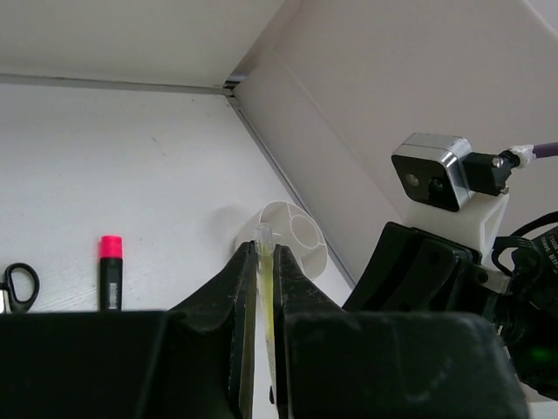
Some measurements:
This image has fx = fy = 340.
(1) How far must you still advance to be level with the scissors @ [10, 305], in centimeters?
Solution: roughly 6.9 centimeters
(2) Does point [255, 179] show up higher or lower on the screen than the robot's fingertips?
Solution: higher
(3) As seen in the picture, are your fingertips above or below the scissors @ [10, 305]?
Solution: above
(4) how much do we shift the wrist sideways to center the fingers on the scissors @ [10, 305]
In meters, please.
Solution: 0.279 meters left
